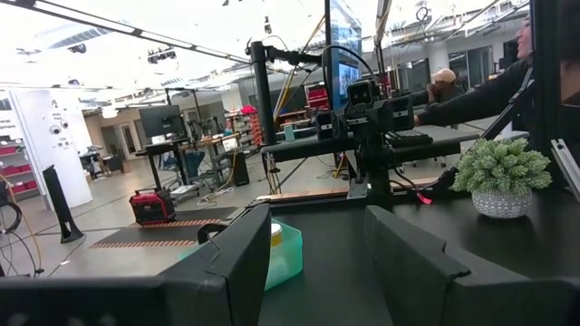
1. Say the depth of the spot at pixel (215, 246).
About 0.07 meters
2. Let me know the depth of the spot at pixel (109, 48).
About 4.43 meters
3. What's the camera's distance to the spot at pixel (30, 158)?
About 3.78 meters
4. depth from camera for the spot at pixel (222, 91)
About 4.84 meters
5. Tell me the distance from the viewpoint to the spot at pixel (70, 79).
About 4.39 meters
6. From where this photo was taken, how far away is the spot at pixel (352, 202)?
About 0.61 meters
